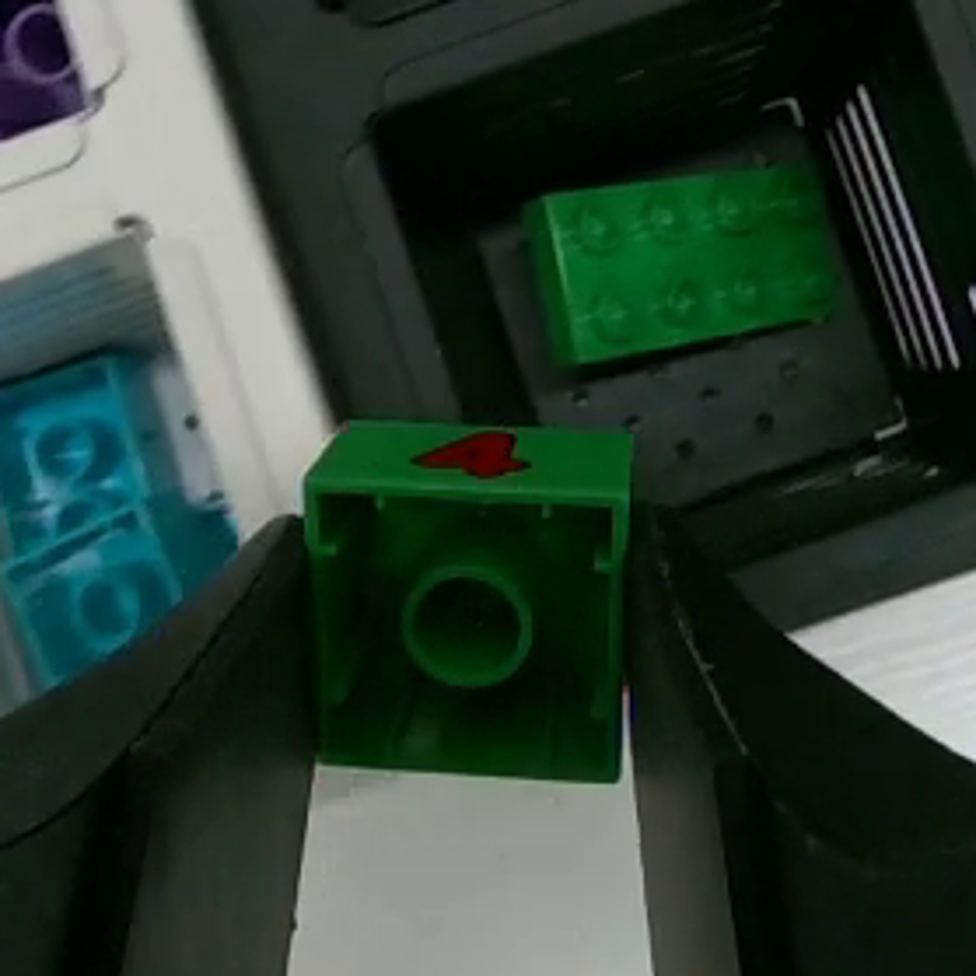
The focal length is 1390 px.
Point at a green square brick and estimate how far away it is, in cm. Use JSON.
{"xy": [467, 550], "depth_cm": 13.7}
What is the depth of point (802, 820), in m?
0.067
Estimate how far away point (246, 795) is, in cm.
10.3
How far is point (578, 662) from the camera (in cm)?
13.9
